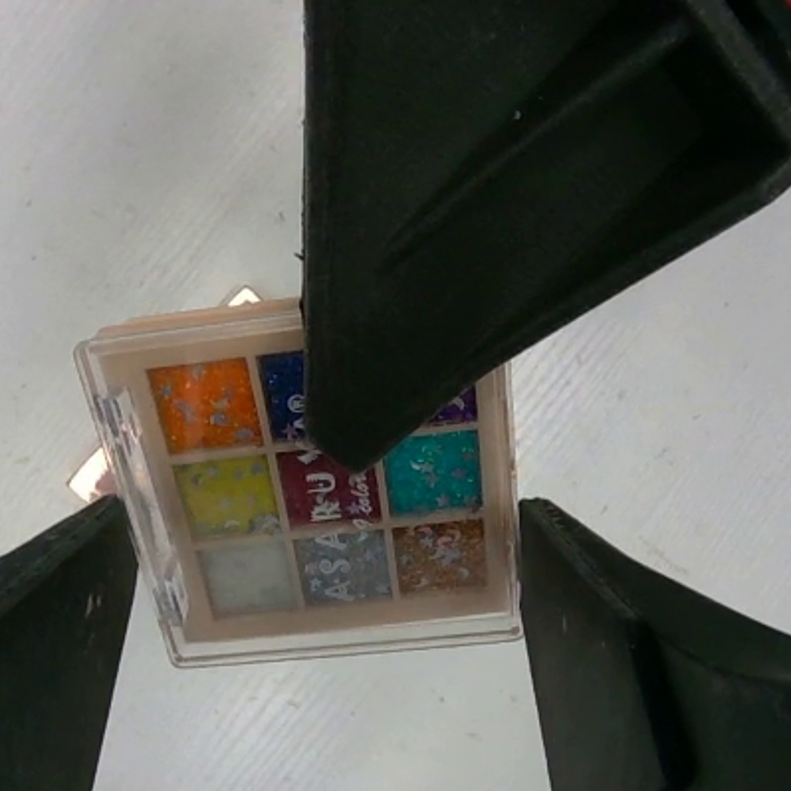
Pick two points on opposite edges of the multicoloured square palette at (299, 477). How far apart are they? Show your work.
Actual size ≈ 7.0 cm
Endpoints: (122, 492), (511, 461)
Apparent size = sqrt((511 - 122)^2 + (492 - 461)^2) = 390 px
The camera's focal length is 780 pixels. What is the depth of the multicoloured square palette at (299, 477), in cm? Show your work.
Distance from the camera = focal length * actual size / apparent size = 780 * 7.0 / 390 = 14.0 cm
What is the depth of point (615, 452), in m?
0.34
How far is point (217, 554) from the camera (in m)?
0.14
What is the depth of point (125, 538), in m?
0.14
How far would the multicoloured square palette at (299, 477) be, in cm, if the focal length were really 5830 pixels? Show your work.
Distance from the camera = focal length * actual size / apparent size = 5830 * 7.0 / 390 = 104.6 cm
